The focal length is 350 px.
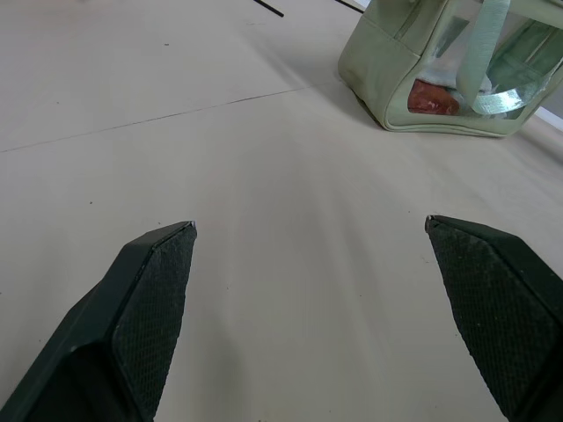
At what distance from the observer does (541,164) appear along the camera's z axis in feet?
1.428

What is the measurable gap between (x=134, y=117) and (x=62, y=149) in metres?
0.055

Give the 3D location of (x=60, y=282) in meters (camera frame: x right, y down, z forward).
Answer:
(-0.097, 0.031, 0.150)

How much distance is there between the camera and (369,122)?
1.145 feet

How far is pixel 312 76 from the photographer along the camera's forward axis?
0.379 metres

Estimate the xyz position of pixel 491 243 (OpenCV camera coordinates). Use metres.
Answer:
(0.044, 0.007, 0.072)

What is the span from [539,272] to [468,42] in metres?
0.308

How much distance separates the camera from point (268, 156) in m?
0.257

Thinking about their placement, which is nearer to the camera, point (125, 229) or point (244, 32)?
point (125, 229)

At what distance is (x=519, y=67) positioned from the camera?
15.24 inches

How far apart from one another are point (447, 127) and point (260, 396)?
0.349m

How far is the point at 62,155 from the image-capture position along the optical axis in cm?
19.6

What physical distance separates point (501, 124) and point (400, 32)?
207 millimetres

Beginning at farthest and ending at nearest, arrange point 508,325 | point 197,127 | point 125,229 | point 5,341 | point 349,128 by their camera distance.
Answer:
1. point 349,128
2. point 197,127
3. point 125,229
4. point 5,341
5. point 508,325

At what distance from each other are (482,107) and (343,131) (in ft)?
0.495

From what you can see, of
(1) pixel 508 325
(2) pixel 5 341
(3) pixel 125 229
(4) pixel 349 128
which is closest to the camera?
(1) pixel 508 325

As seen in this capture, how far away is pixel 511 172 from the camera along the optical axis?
1.266 ft

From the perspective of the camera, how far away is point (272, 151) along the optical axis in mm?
262

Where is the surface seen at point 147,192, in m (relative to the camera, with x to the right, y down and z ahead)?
(-0.078, -0.012, 0.198)

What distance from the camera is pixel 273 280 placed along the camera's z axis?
0.184m

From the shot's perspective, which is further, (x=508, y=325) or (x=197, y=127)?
(x=197, y=127)

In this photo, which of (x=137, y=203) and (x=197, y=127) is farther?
(x=197, y=127)
